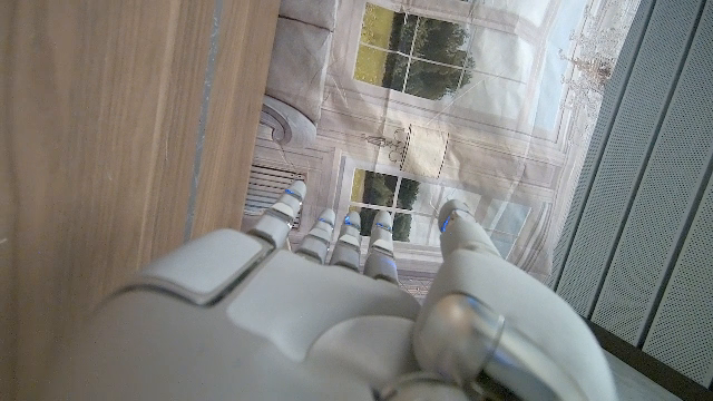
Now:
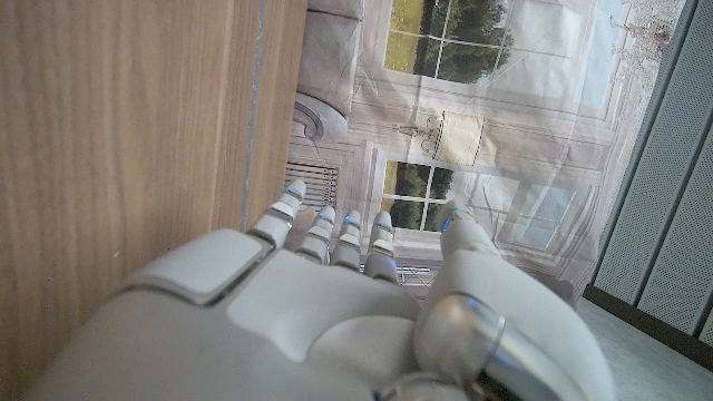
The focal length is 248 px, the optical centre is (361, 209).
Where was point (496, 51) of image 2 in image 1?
[459, 72]
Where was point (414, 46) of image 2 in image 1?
[384, 60]
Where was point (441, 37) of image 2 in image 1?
[409, 54]
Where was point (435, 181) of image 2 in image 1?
[401, 191]
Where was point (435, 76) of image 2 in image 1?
[402, 90]
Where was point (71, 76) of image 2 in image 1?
out of view
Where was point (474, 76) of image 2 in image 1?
[439, 93]
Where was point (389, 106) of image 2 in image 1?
[358, 115]
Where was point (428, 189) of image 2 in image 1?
[395, 199]
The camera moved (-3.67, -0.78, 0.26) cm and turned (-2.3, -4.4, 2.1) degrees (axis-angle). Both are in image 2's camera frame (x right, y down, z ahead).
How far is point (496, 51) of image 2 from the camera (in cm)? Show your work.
In image 1: (459, 72)
Lens distortion: small, but non-square pixels can throw off triangulation
Depth ≈ 55.6 cm
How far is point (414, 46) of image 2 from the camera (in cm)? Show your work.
In image 1: (384, 60)
Lens distortion: small, but non-square pixels can throw off triangulation
Depth ≈ 56.6 cm
